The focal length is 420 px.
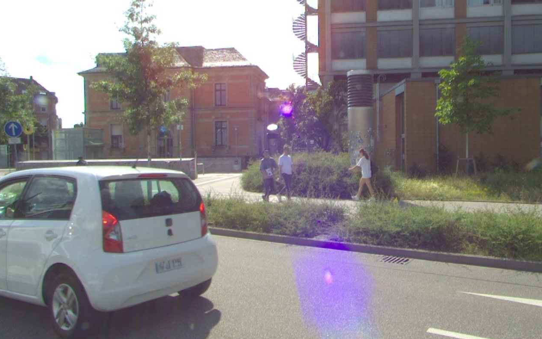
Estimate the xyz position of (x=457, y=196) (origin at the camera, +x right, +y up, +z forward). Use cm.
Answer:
(577, -80, 1264)

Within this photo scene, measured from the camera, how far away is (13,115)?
20.0 meters

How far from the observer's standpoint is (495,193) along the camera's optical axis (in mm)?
12866

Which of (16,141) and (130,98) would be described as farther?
(16,141)

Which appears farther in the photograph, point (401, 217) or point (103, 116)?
point (103, 116)

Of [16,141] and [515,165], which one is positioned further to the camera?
[515,165]

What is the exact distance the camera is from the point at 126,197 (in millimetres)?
3801

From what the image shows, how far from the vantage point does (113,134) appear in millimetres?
50031

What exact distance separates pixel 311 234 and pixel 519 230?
3.73 meters

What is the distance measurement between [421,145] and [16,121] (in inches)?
697

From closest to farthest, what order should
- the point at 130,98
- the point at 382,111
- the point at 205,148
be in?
the point at 130,98
the point at 382,111
the point at 205,148

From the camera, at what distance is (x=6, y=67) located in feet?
62.3

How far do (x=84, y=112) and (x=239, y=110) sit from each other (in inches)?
717

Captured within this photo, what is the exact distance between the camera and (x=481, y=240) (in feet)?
22.1

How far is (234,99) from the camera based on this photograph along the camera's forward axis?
47.0m

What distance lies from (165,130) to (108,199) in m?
8.99

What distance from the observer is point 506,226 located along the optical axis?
630 cm

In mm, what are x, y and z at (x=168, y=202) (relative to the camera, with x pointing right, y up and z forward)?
(-1047, -325, 4463)

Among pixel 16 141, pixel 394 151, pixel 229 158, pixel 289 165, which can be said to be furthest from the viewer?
pixel 229 158

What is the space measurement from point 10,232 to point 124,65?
887 cm

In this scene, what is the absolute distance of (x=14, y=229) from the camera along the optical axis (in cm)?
429

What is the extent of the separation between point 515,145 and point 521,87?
2.70m

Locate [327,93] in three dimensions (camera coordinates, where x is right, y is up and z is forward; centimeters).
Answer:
(430, 554, 3175)
